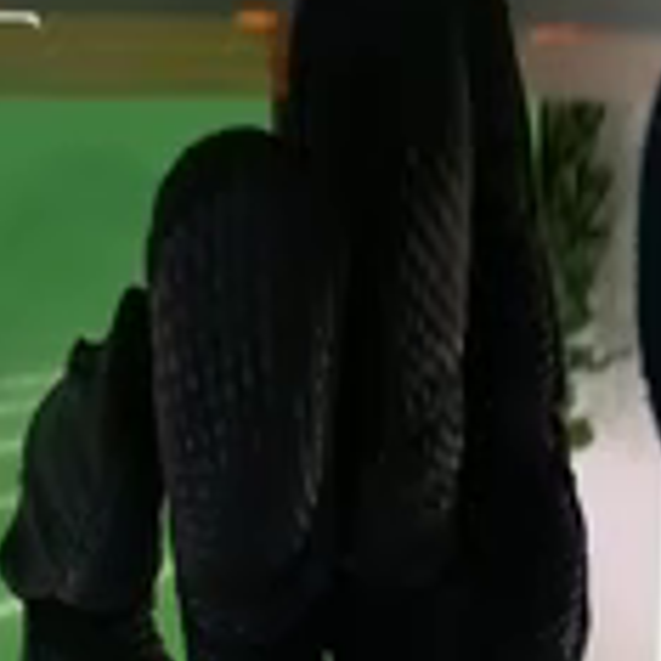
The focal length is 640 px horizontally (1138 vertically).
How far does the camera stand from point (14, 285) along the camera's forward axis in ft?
3.727

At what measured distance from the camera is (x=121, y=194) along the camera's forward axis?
119.7 centimetres

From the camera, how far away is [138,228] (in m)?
1.211

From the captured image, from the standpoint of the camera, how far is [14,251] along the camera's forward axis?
1.133 m

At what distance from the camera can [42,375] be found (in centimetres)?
116.2
